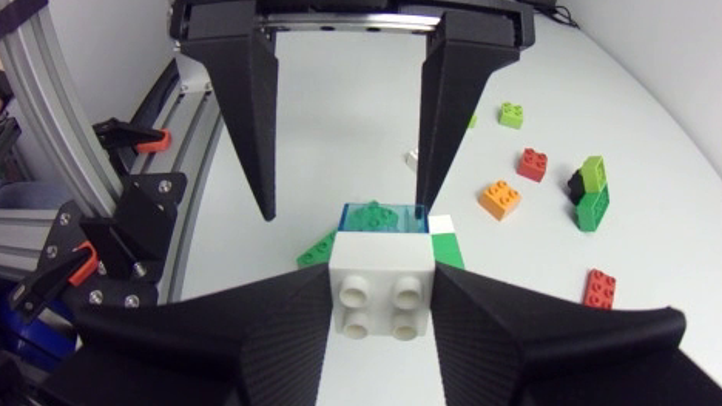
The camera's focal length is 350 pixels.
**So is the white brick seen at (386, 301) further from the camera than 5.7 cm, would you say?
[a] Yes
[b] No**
a

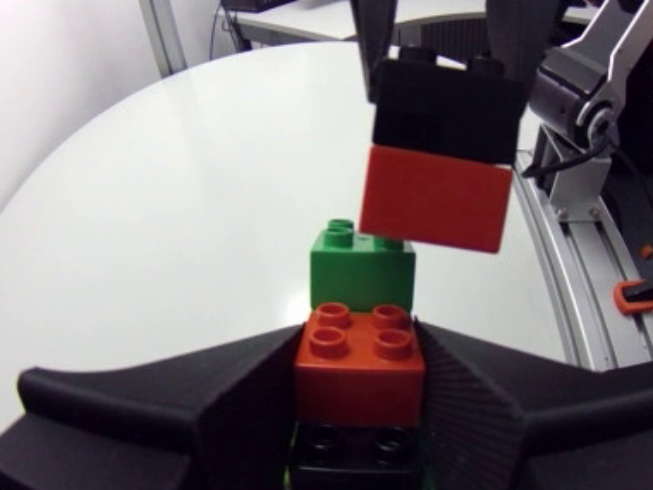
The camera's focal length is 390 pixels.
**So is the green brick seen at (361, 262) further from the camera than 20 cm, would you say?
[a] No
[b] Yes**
a

